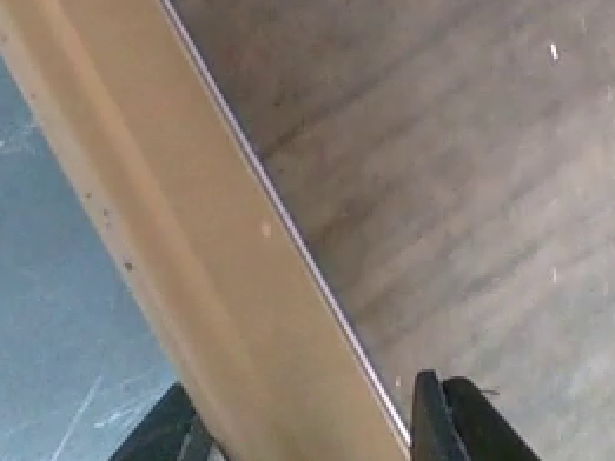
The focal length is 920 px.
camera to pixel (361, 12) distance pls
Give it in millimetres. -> 126 mm.
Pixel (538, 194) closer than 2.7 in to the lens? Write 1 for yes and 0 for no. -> 0
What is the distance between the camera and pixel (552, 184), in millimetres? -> 130 mm.
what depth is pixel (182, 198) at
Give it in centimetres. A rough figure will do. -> 10 cm.
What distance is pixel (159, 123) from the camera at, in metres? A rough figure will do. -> 0.10 m.
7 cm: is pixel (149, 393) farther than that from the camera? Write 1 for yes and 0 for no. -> 1
